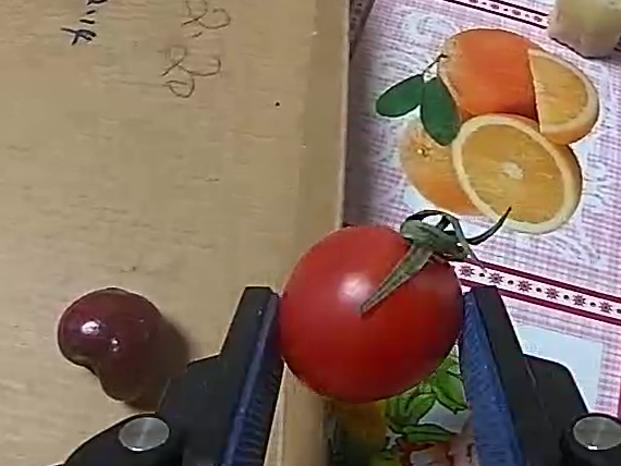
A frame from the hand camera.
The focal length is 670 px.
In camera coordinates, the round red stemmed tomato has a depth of 0.104 m.
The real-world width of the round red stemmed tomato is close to 0.030 m.
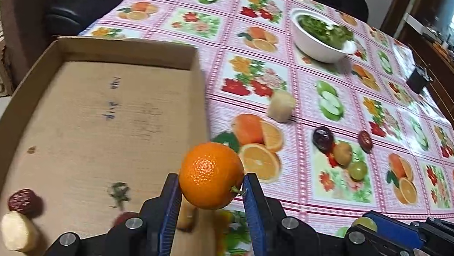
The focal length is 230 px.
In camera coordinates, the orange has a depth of 0.105 m.
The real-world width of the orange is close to 0.032 m.
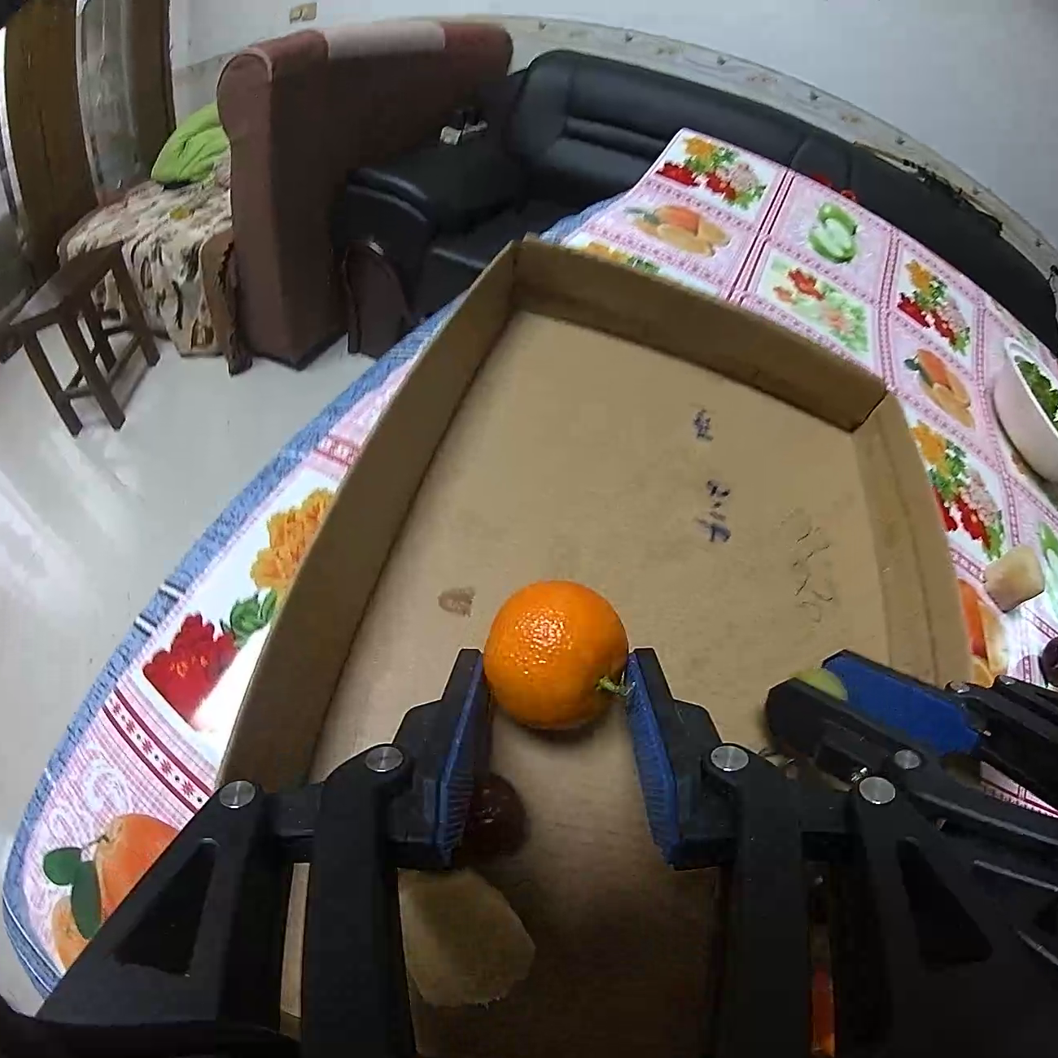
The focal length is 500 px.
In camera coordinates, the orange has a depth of 0.105 m.
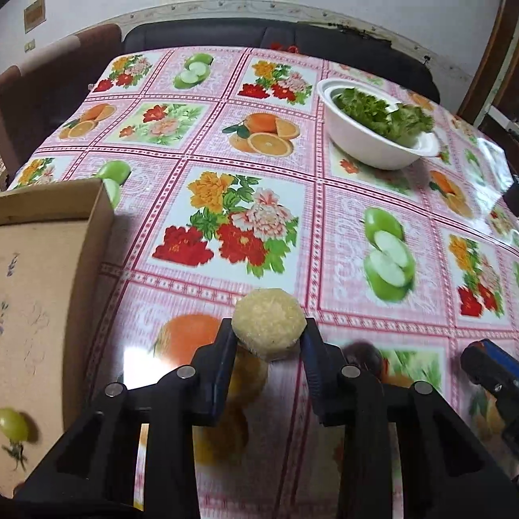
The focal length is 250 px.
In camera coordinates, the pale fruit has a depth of 0.101 m.
